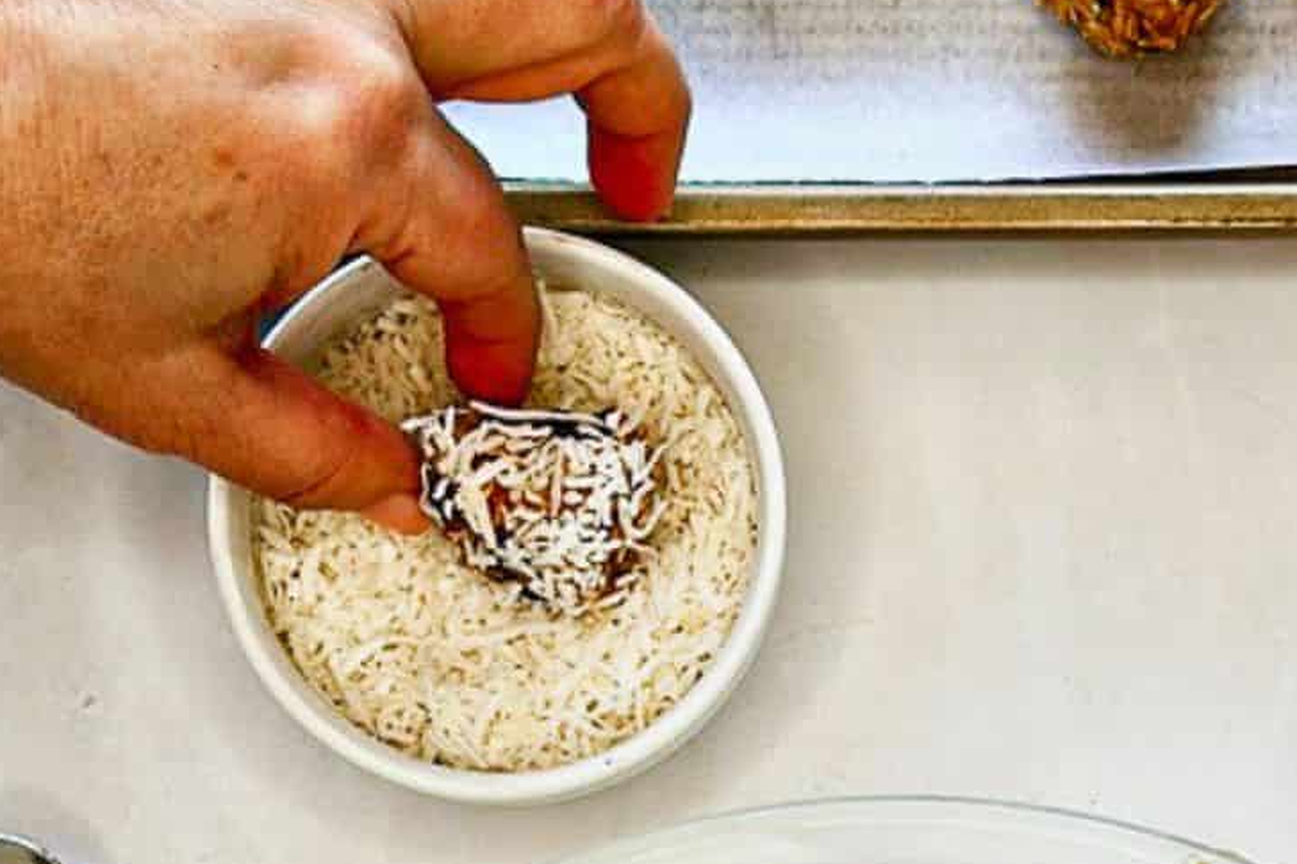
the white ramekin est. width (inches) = 3.3
